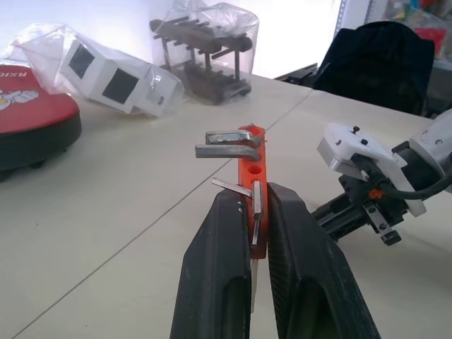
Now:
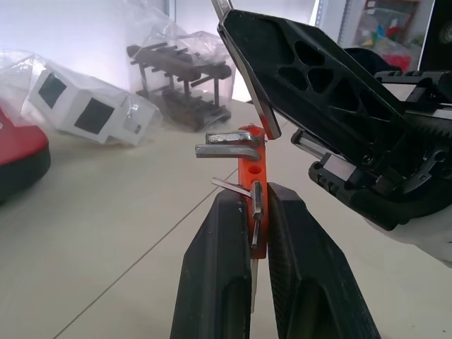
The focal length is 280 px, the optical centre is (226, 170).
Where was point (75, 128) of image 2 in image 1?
[103, 97]
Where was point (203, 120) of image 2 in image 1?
[223, 93]
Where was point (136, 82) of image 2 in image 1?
[159, 56]
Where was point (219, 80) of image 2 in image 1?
[240, 53]
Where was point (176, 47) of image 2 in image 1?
[198, 21]
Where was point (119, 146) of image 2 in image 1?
[143, 116]
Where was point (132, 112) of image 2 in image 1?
[155, 83]
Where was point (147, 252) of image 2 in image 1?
[169, 209]
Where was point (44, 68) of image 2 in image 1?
[75, 38]
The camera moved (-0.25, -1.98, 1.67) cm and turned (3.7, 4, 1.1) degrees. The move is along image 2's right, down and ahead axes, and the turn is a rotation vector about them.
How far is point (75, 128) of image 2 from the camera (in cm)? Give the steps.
In image 1: (103, 97)
Lens distortion: small
Corrected for the turn = (103, 97) rotated by (-3.7, -4, -1.1) degrees = (80, 116)
Shift in y = 116 - 128 = -12 px
Pixels from centre = 116 - 170 = -54 px
Depth = (focal length * move down - pixels from centre * move ahead) / shift = (280 * (-1.98) - (-54) * 1.67) / (-12) = (-554.4 - (-90.18)) / (-12) = -464.22 / (-12) = 38.7 cm
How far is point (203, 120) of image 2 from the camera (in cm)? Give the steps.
In image 1: (223, 93)
Lens distortion: small
Corrected for the turn = (223, 93) rotated by (-3.7, -4, -1.1) degrees = (202, 112)
Shift in y = 112 - 120 = -8 px, too small to triangulate
Depth ~ 57.1 cm
